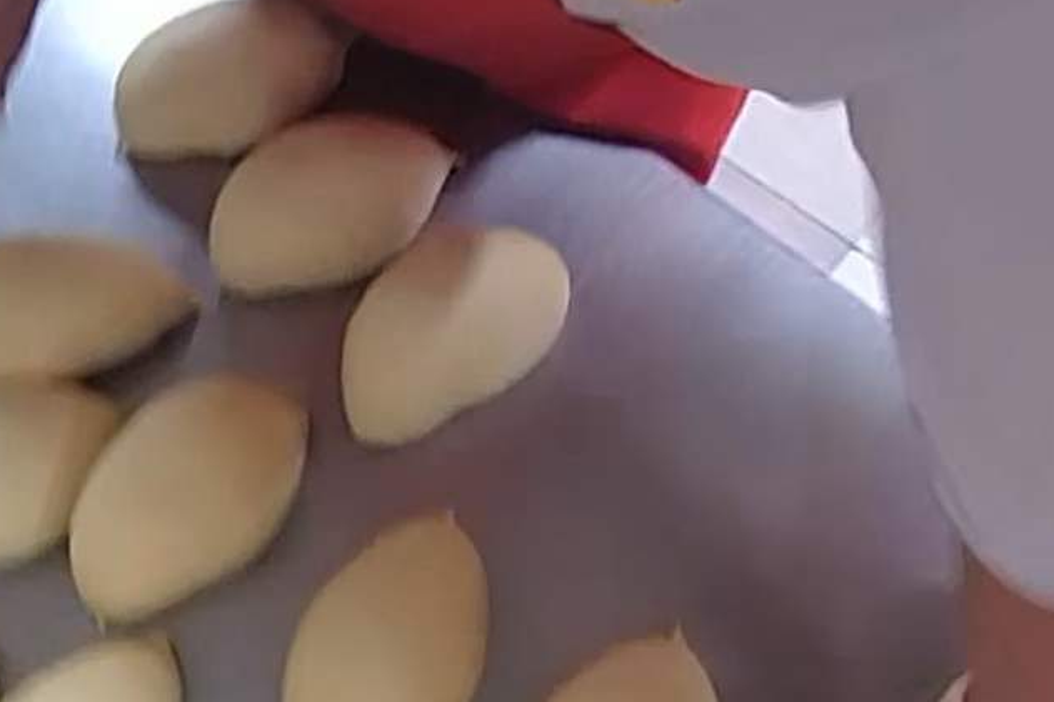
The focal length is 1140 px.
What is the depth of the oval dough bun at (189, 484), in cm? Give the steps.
Endpoints: (84, 603), (290, 397)
Real size: about 13.2 cm
Size in the image = sqrt((290 - 84)^2 + (603 - 397)^2) = 291 px
Distance from the camera = focal length * real size / size in the image = 1140 * 13.2 / 291 = 51.7 cm
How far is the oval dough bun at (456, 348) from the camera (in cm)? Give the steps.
Endpoints: (353, 435), (546, 242)
Real size: about 12.9 cm
Size in the image = sqrt((546 - 353)^2 + (435 - 242)^2) = 273 px
Distance from the camera = focal length * real size / size in the image = 1140 * 12.9 / 273 = 53.9 cm
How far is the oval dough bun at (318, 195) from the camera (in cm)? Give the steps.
Endpoints: (212, 212), (448, 176)
Real size: about 11.8 cm
Size in the image = sqrt((448 - 212)^2 + (212 - 176)^2) = 239 px
Distance from the camera = focal length * real size / size in the image = 1140 * 11.8 / 239 = 56.3 cm
